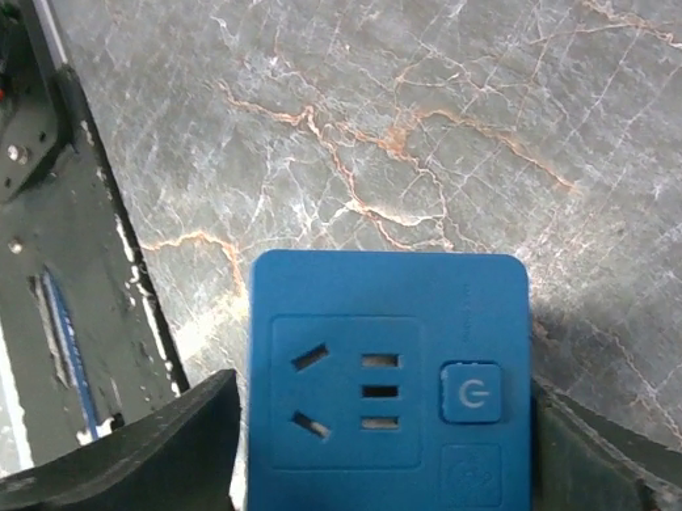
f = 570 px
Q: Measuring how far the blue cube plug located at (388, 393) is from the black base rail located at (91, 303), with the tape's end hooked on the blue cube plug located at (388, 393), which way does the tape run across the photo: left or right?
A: left
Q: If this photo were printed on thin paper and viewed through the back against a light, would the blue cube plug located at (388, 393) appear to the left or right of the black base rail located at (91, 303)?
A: left
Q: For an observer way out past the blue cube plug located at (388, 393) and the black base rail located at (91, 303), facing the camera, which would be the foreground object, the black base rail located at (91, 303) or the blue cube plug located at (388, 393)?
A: the black base rail
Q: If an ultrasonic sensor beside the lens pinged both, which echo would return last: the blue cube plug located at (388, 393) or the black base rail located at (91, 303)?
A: the black base rail
